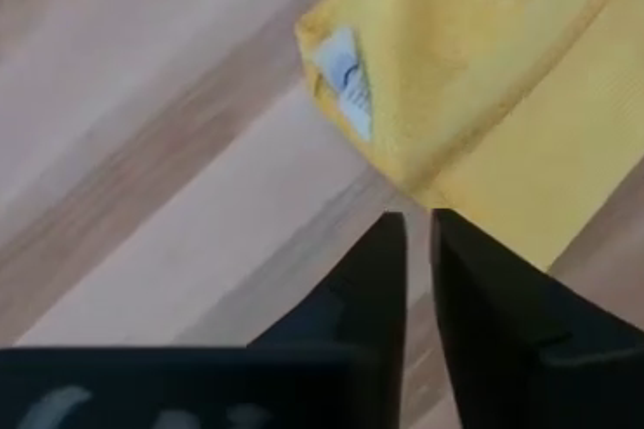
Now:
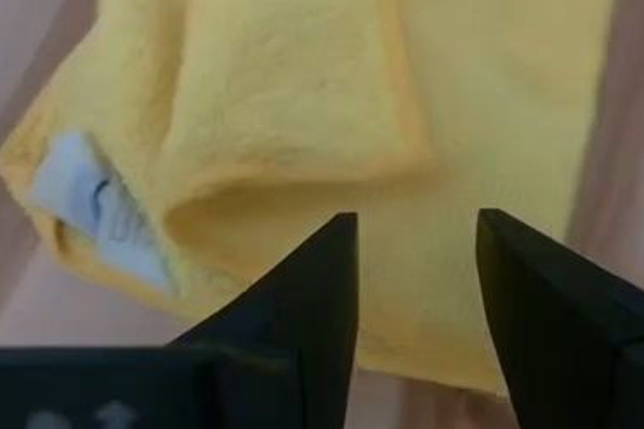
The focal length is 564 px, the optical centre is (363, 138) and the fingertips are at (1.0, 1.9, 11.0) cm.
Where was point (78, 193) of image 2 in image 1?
[338, 67]
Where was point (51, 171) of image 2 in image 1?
[327, 47]
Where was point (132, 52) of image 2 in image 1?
out of view
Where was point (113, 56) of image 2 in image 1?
out of view
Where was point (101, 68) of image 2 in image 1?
out of view
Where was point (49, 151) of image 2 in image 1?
[329, 34]
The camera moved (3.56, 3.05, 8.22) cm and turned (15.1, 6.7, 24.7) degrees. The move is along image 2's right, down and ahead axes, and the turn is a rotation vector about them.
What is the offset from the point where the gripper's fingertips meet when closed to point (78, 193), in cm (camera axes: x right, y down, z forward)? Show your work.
Same point in image 1: (338, 67)
Lens distortion: small
Corrected for the turn = (338, 67) rotated by (-15.1, -6.7, -24.7) degrees = (277, 244)
Shift in x = 277 - 78 = 199 px
Pixels from centre = 277 - 363 = -86 px
Depth = (focal length · move right - pixels from centre · move ahead) / shift = (564 · 3.56 - (-86) · 8.22) / 199 = (2007.84 - (-706.92)) / 199 = 2714.76 / 199 = 13.6 cm
Right of the camera = (x - centre x) · depth / focal length = (78 - 363) · 13.6 / 564 = -6.9 cm
Down from the camera = (y - centre y) · depth / focal length = (193 - 138) · 13.6 / 564 = 1.3 cm
From the fingertips = (right, down, depth) - fingertips = (-6.9, 1.3, 13.6) - (1.0, 1.9, 11.0) = (-7.9, -0.6, 2.6) cm
Between the fingers? no
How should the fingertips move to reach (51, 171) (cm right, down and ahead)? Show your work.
Same point in image 1: (327, 47)
Lens distortion: small
Corrected for the turn = (327, 47) rotated by (-15.1, -6.7, -24.7) degrees = (258, 230)
Shift in x = 258 - 51 = 207 px
Pixels from centre = 258 - 363 = -105 px
Depth = (focal length · move right - pixels from centre · move ahead) / shift = (564 · 3.56 - (-105) · 8.22) / 207 = (2007.84 - (-863.1)) / 207 = 2870.94 / 207 = 13.9 cm
Right of the camera = (x - centre x) · depth / focal length = (51 - 363) · 13.9 / 564 = -7.7 cm
Down from the camera = (y - centre y) · depth / focal length = (171 - 138) · 13.9 / 564 = 0.8 cm
From the fingertips = (right, down, depth) - fingertips = (-7.7, 0.8, 13.9) - (1.0, 1.9, 11.0) = (-8.7, -1.1, 2.9) cm
Between the fingers? no
